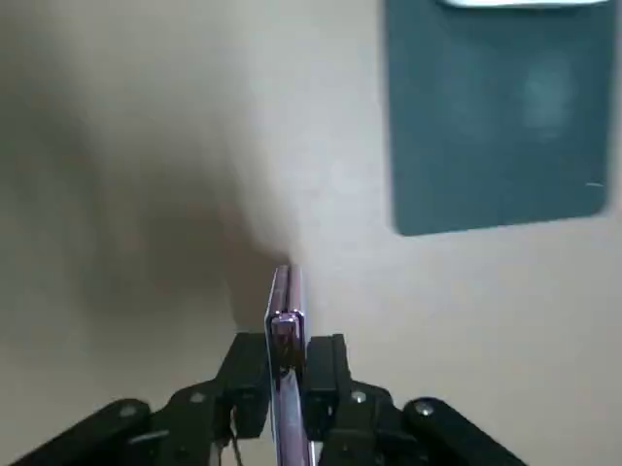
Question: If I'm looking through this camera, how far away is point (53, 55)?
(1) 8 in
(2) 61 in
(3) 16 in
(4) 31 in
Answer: 1

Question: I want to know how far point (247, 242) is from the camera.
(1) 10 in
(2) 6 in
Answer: 1

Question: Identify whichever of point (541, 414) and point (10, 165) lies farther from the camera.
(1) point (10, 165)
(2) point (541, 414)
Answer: 2

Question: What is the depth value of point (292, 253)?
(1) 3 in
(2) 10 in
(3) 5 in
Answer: 2

